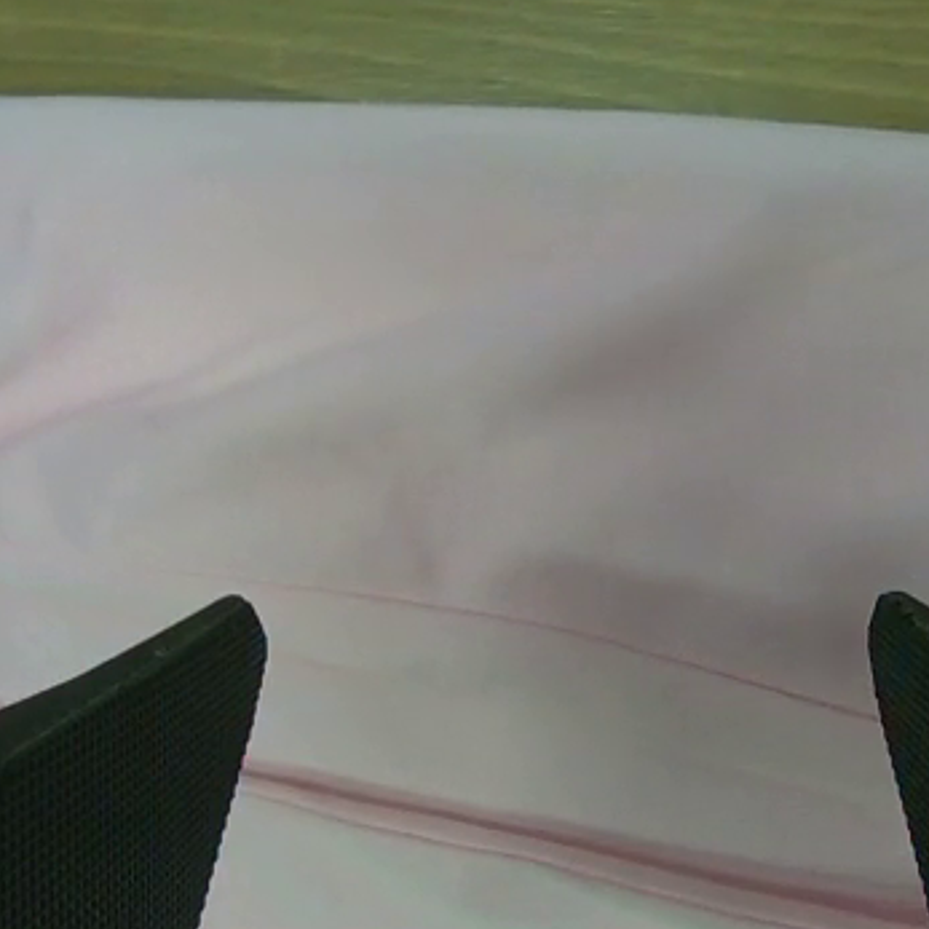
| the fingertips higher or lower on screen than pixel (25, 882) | higher |
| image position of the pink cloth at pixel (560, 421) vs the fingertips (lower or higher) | higher |
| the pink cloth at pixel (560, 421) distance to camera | 0.206 metres |
